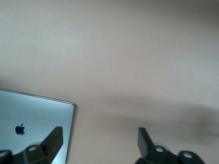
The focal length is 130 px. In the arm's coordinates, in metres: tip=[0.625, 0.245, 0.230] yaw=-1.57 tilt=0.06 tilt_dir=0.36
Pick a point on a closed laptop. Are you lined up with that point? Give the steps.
Closed laptop: at (34, 123)
Spot straight below the gripper: (107, 97)
Offset right in the image ≈ -0.224 m
Offset up in the image ≈ -0.075 m
Image right, in the arm's axes = (cos(yaw), sin(yaw)) = (cos(-1.57), sin(-1.57)) = (0.001, -1.000)
Image up, in the arm's axes = (-sin(yaw), cos(yaw)) = (1.000, 0.001)
Move = offset right * image right + offset up * image up = -0.224 * (0.001, -1.000) + (-0.075) * (1.000, 0.001) = (-0.075, 0.224) m
New position = tip + move = (0.625, 0.245) + (-0.075, 0.224) = (0.550, 0.469) m
Length of the move = sqrt((-0.075)^2 + 0.224^2) = 0.236 m
Lined up (within 0.02 m)? 0.236 >= 0.02, so no
